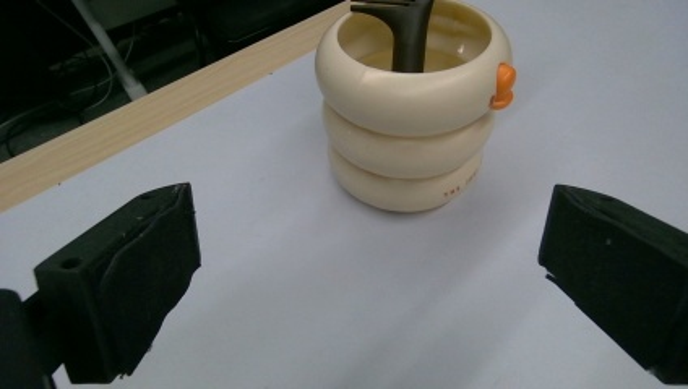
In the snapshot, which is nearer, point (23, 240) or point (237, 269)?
point (237, 269)

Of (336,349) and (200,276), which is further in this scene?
(200,276)

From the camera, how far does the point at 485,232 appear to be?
218 mm

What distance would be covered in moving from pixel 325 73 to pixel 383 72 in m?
0.032

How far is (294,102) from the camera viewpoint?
12.22 inches

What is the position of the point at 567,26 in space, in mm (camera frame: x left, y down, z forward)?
(-226, -171, 355)

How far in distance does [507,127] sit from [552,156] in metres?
0.040

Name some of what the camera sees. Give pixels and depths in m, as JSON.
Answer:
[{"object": "small orange beak", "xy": [505, 85], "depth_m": 0.165}]

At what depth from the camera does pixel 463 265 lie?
20.5 cm

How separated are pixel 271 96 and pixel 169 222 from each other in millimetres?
258

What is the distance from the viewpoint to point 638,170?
0.781 ft

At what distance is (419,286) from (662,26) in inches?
14.62

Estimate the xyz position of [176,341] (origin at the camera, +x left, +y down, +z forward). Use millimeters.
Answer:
(91, 80, 190)

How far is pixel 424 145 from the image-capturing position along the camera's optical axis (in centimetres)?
18.0

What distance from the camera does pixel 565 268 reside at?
84 millimetres

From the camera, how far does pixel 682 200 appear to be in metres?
0.222

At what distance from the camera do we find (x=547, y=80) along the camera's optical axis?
0.999ft
